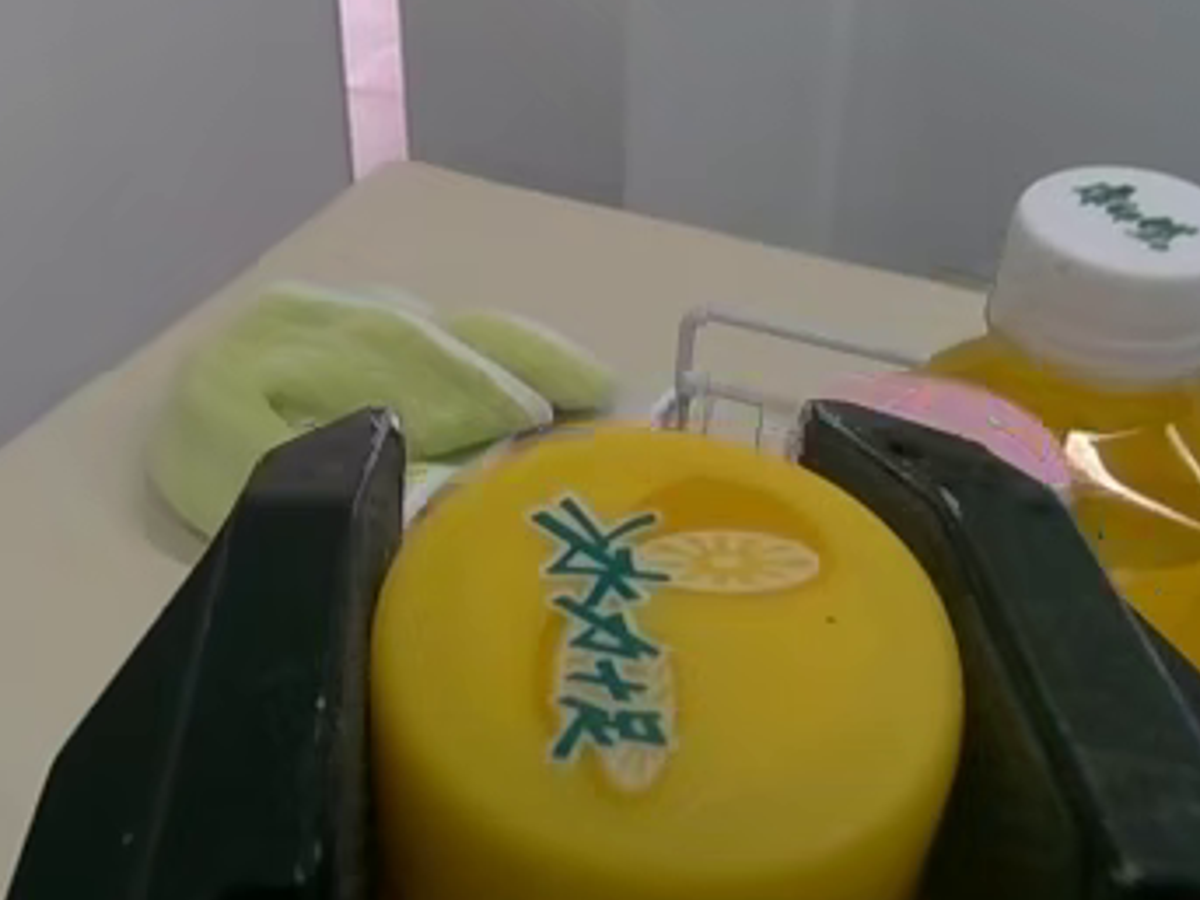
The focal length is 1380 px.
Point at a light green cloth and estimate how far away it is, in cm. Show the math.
Position in the image: (309, 358)
Edge pixels: (152, 436), (460, 341)
Span in the image = sqrt((460 - 152)^2 + (436 - 341)^2) = 322 px
Real span: about 14.1 cm
Distance = focal length * real span / span in the image = 1380 * 14.1 / 322 = 60.4 cm
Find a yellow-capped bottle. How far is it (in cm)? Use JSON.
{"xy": [1117, 295], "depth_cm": 18.8}
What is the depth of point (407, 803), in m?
0.066
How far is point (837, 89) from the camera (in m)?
1.162
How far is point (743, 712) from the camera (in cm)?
6.6
